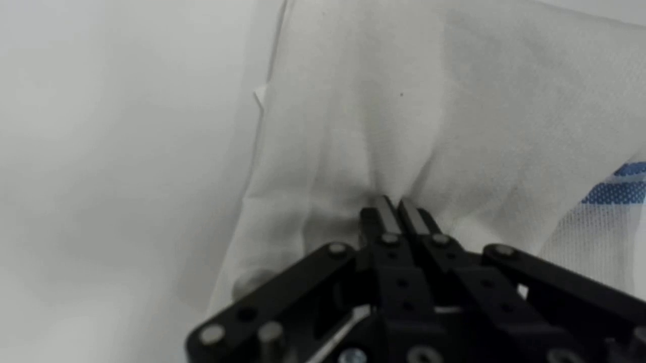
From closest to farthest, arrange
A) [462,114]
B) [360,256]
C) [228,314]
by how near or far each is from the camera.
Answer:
1. [228,314]
2. [360,256]
3. [462,114]

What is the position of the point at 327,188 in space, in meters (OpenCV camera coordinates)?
(0.002, 0.002, 0.164)

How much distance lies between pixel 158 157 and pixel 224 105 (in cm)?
4.2

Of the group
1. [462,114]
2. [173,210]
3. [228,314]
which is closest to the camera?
[228,314]

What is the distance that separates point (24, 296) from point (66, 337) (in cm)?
3.0

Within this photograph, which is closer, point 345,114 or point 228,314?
point 228,314

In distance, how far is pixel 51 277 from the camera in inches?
7.45

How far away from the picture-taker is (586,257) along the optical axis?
0.173 m

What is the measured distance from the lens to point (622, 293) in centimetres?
10.3

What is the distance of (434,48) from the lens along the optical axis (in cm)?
15.7

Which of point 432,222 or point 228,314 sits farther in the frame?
point 432,222

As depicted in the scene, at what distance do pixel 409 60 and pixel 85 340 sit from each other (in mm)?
211

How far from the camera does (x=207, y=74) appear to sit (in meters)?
0.180

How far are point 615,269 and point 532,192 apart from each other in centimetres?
6.0

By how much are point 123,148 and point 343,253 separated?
0.130 metres

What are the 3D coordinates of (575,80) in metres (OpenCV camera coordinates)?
(0.102, -0.042, 0.151)

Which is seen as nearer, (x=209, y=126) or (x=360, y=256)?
(x=360, y=256)

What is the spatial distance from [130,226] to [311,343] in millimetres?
126

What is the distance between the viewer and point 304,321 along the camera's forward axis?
10.0 centimetres

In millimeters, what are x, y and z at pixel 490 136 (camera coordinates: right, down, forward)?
(71, -20, 158)

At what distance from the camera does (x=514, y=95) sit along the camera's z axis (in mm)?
155

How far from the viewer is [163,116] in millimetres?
182

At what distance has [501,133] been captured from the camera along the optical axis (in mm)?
157
